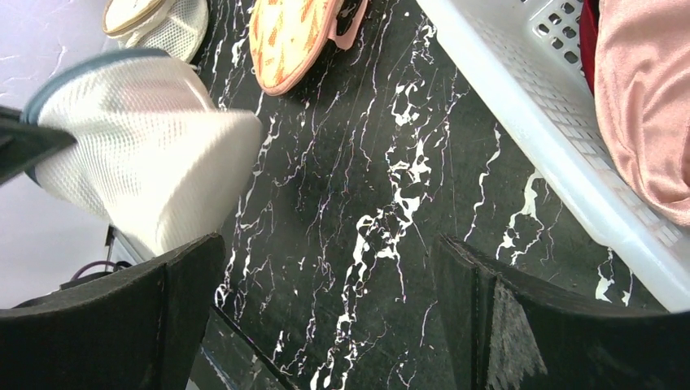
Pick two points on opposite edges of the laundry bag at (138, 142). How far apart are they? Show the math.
Actual size ≈ 14.9 cm
Edges: (96, 214), (184, 64)
Size in pixels = √((184 − 96)² + (214 − 64)²) = 174 px
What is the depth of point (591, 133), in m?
0.20
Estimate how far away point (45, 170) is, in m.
0.28
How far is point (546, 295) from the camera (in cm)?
7.9
